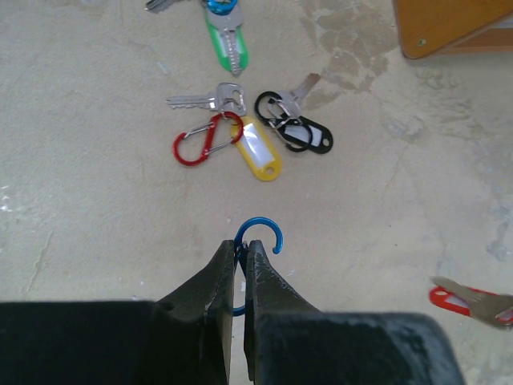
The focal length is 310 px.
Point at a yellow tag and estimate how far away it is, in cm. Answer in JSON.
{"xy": [262, 158], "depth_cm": 22.1}
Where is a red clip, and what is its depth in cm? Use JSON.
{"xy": [211, 126], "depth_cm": 20.6}
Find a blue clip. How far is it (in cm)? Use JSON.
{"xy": [241, 250], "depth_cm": 13.7}
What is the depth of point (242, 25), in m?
0.22
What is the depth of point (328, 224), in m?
0.24
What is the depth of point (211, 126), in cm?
20.6
